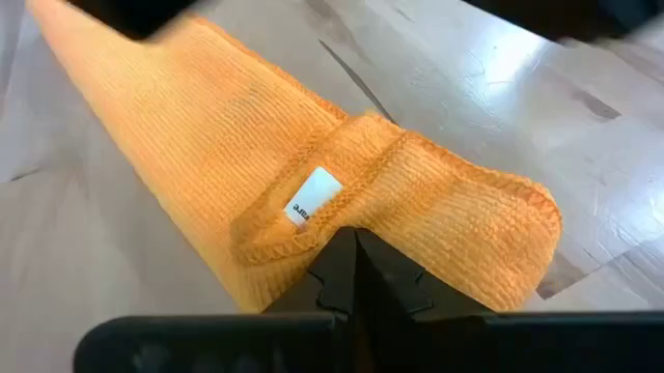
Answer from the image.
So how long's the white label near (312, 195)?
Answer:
Approx. 22 mm
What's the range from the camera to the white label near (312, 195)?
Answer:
Approx. 119 mm
